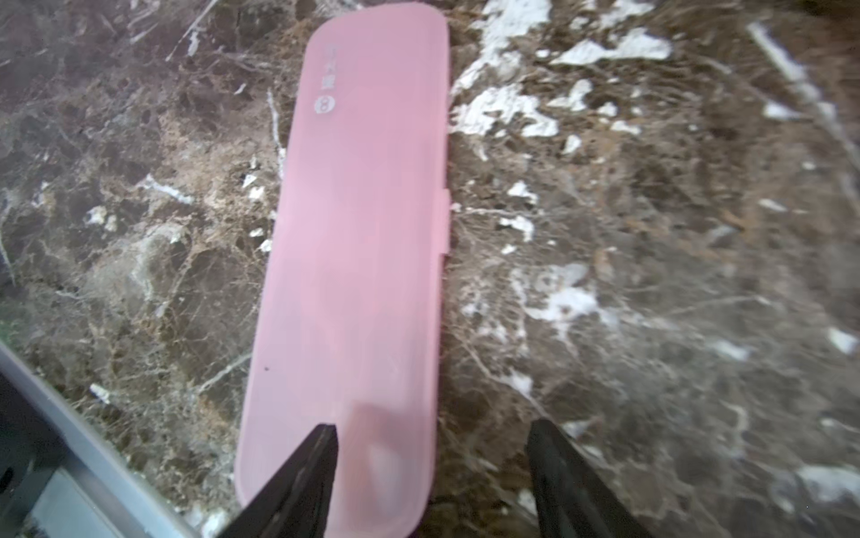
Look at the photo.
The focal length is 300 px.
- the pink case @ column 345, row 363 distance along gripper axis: 1.3 in
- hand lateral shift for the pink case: 1.4 in to the left
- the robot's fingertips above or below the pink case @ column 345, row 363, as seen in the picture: below
